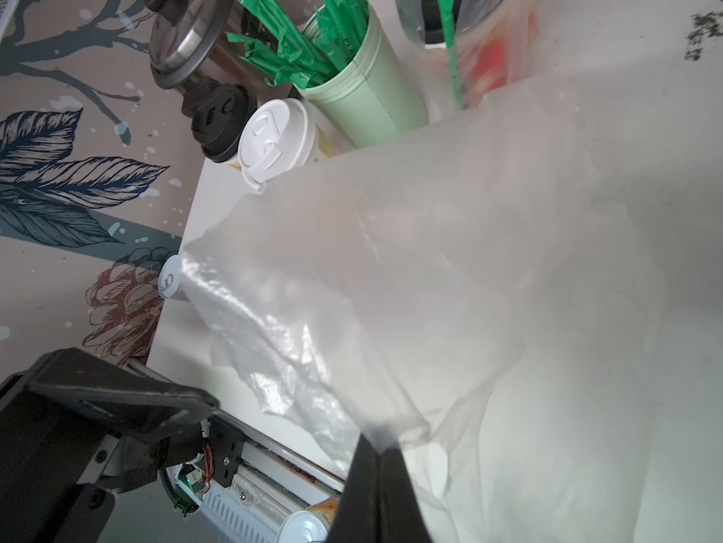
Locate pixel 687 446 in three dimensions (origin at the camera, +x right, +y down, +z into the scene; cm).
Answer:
(25.0, 12.5, 22.0)

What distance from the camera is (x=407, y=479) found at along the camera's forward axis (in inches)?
2.83

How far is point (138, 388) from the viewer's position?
147 mm

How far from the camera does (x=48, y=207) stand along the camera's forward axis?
1.914ft

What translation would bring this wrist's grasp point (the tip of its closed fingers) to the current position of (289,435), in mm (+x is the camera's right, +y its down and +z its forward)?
(-104, 160, 331)

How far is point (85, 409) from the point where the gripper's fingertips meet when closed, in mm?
157

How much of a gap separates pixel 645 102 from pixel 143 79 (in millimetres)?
876

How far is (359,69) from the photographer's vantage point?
290 mm

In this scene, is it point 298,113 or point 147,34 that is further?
point 147,34

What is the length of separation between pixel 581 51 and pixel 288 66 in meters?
0.317

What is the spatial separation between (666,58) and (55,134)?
90.4cm

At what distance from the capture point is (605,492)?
0.236 metres

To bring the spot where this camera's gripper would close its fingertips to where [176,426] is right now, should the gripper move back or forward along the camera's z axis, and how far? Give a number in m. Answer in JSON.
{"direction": "forward", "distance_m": 0.072}

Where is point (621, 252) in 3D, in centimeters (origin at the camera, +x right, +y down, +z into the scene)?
(23.6, -1.6, 26.3)

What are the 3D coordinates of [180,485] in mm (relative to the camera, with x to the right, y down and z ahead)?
(-290, 322, 512)

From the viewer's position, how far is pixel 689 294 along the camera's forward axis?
236 millimetres

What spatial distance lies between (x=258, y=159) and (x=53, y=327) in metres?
0.609

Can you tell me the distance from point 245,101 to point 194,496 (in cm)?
54.1

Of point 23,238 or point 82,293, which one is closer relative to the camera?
point 23,238

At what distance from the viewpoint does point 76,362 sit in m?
0.156

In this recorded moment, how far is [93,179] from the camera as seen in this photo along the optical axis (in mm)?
630

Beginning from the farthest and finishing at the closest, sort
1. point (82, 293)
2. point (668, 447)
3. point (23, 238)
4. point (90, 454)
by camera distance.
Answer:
point (82, 293) → point (23, 238) → point (668, 447) → point (90, 454)

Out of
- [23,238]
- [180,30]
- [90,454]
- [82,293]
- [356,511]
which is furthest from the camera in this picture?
[82,293]

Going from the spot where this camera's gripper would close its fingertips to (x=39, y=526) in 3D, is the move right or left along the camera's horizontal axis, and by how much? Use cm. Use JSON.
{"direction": "left", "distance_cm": 14.8}

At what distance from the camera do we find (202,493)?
48.6 cm

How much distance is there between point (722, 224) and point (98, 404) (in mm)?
444

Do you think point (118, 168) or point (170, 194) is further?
point (170, 194)
